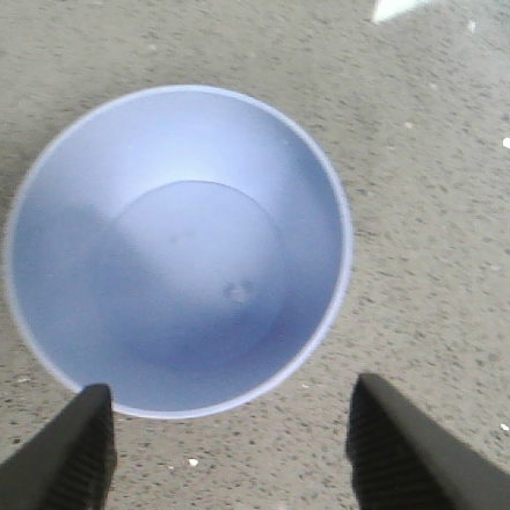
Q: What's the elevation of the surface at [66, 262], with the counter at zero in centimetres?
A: 3.5
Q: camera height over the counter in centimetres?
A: 30.5
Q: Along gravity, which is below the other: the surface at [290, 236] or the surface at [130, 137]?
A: surface at [290, 236]
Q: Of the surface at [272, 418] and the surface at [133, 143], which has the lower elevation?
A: surface at [272, 418]
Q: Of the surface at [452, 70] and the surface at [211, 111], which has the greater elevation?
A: surface at [211, 111]
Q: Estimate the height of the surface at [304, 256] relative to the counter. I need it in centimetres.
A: 2.6
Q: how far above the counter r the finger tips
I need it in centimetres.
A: 18.4
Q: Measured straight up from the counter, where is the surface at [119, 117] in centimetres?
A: 6.3
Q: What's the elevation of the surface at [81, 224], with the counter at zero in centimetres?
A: 2.9
